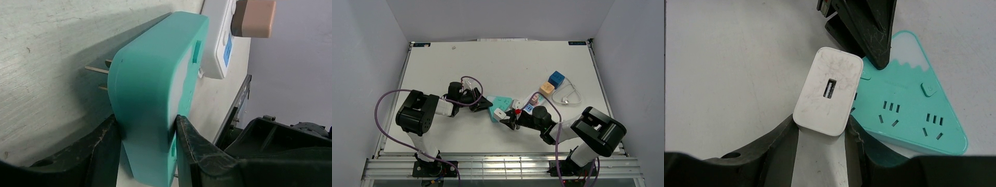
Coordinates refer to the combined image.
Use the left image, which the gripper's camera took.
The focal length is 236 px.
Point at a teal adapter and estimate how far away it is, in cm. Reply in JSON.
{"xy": [156, 83], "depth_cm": 10.8}
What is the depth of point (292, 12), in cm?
62.9
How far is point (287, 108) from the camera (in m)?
0.767
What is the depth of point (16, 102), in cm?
10.1
